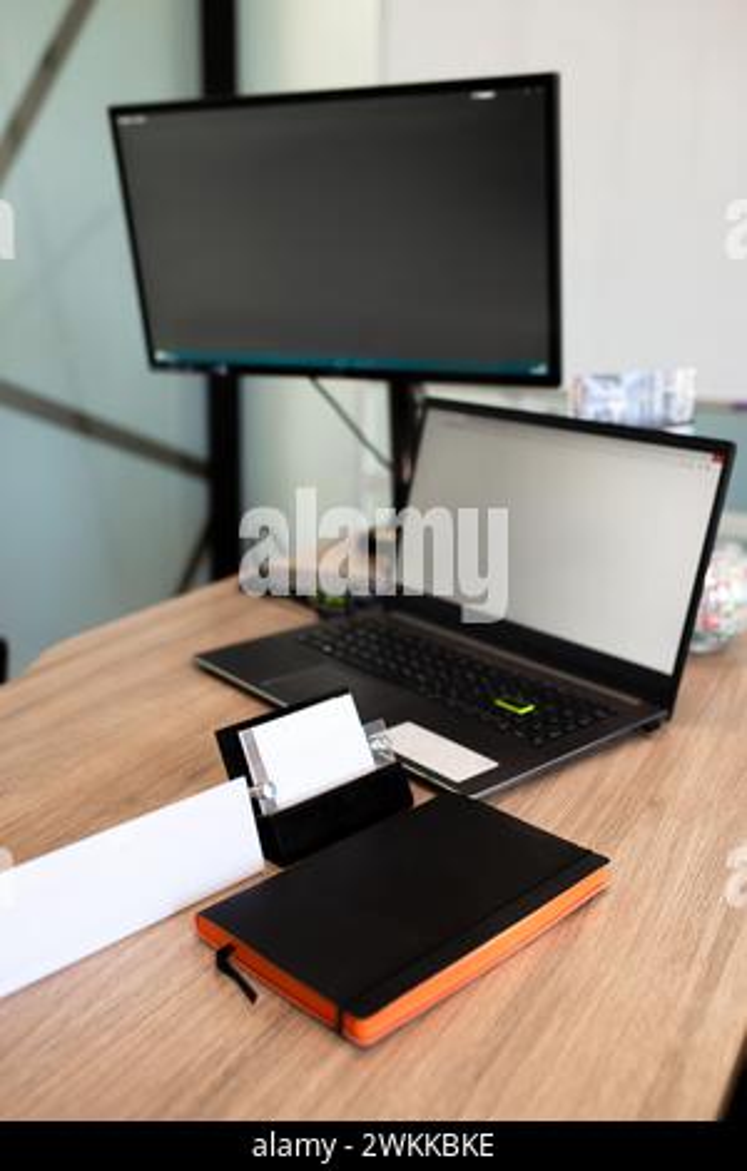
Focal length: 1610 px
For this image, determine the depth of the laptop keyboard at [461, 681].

140.0 cm

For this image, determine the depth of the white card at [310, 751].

117.1 cm

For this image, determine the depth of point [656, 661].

135.7 cm

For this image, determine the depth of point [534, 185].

150.2 cm

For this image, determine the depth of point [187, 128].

163.6 cm

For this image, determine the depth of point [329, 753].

118.0 cm

